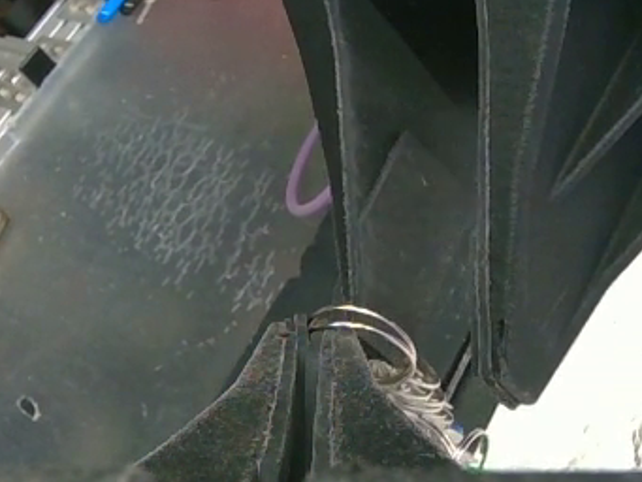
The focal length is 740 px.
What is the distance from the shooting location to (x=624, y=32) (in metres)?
0.137

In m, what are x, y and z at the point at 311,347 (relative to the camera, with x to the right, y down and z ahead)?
(-0.002, 0.018, 0.127)

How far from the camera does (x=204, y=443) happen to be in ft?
0.281

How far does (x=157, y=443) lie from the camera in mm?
442

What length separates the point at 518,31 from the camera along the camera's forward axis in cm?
11.7

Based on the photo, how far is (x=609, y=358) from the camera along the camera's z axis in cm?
35.6

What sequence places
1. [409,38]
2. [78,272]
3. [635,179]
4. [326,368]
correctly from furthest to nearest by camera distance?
[78,272] → [409,38] → [635,179] → [326,368]

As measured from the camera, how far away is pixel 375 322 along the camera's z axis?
155 mm

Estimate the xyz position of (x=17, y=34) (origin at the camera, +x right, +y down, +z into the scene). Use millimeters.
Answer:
(-327, -223, 807)

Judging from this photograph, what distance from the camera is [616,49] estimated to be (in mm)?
136

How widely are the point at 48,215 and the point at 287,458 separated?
573mm

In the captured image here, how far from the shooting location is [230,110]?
576 mm

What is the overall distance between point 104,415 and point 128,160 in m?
0.217

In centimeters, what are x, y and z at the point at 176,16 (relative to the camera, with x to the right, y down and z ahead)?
(-13.3, -20.7, 68.4)

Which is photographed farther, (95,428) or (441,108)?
(95,428)

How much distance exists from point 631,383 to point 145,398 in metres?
0.285

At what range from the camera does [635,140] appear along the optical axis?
14.3cm

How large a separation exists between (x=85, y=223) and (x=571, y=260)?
0.502 meters

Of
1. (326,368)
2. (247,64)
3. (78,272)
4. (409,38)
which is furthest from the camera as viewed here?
(247,64)

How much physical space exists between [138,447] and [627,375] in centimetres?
28.2

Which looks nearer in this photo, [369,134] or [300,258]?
[369,134]

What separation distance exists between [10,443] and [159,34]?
1.237 ft

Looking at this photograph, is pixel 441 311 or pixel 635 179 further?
pixel 441 311
